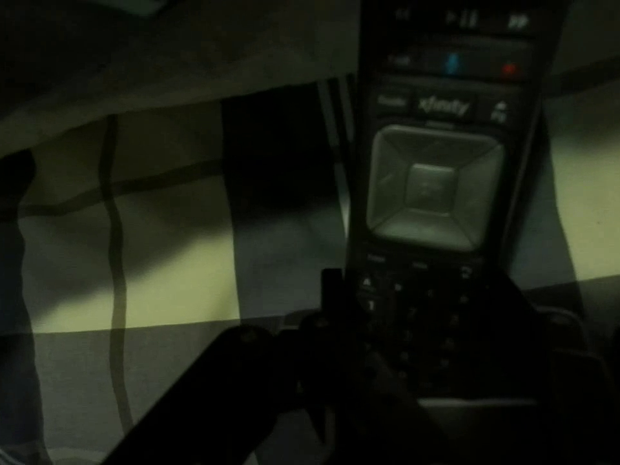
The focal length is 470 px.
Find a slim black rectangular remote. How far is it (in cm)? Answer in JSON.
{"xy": [455, 55], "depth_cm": 11.1}
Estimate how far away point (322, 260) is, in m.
0.225
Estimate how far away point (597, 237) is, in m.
0.182
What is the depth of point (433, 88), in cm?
11.5
